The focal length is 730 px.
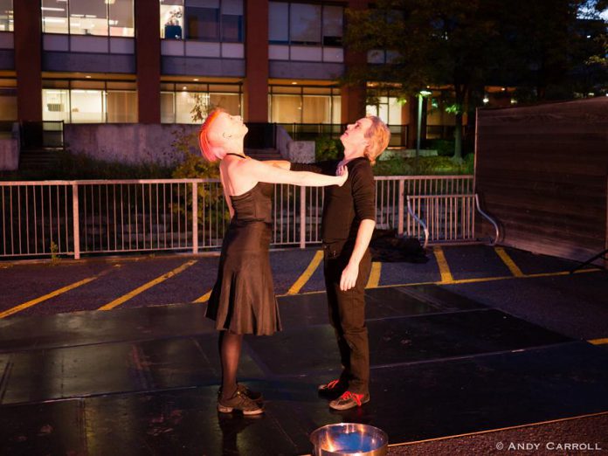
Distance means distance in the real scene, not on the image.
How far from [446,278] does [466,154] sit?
1123 inches

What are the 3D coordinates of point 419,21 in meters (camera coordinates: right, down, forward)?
(4.65, -8.30, 29.12)

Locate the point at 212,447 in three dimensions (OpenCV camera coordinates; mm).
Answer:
(-574, 1382, 4562)

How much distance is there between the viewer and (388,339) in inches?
281

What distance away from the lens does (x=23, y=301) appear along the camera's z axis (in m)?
8.93

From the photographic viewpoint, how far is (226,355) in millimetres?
4926

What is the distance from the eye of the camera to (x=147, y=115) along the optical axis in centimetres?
3581

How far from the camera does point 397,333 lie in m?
7.36

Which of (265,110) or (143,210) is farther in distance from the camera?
(265,110)

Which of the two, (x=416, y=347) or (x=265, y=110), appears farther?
(x=265, y=110)

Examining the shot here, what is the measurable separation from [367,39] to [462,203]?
19.6 m

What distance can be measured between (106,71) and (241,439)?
33.0m

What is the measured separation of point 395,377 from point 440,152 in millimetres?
35206

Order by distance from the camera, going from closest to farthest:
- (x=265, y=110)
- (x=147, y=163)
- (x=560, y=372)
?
(x=560, y=372)
(x=147, y=163)
(x=265, y=110)

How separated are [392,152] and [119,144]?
15.8m

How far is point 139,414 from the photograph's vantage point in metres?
5.12

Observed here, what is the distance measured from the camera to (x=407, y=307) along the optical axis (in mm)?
8523

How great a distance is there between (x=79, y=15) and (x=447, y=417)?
34.6m

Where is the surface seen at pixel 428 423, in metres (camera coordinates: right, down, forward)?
(0.85, 1.34, 4.96)

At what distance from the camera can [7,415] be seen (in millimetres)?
5074

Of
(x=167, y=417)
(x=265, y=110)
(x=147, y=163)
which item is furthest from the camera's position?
(x=265, y=110)

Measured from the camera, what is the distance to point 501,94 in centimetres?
3353

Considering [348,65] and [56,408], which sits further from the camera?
[348,65]
